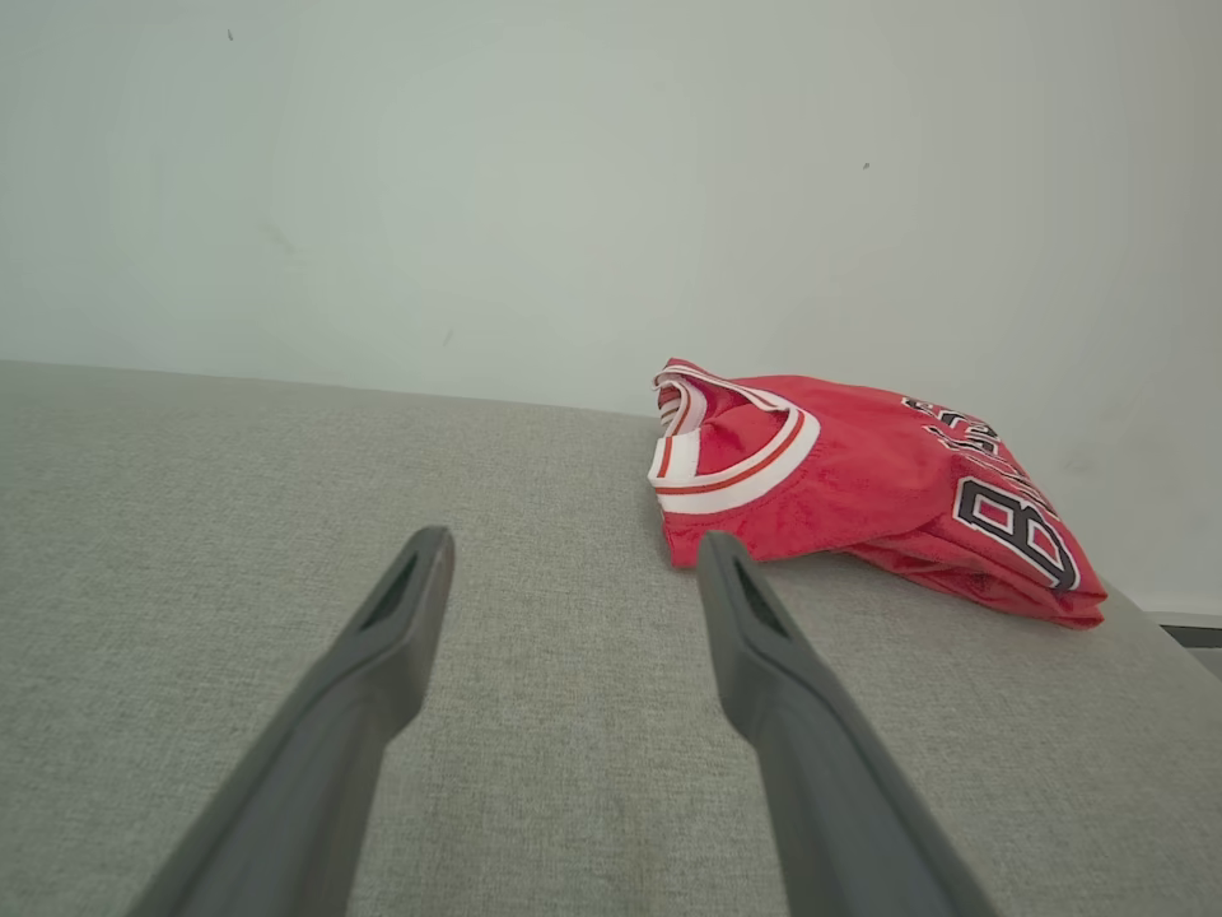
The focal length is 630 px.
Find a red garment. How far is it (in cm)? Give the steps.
Pixel: (802, 462)
Opposite edges: (655, 458), (1061, 521)
Span in pixels = √((1061 − 655)² + (521 − 458)²) = 411 px
Real span ≈ 18.9 cm
Depth = focal length × real span ÷ span in pixels = 630 × 18.9 ÷ 411 = 29.0 cm
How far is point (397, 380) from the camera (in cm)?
64.9
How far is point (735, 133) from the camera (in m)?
0.540
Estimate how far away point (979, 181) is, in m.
0.559
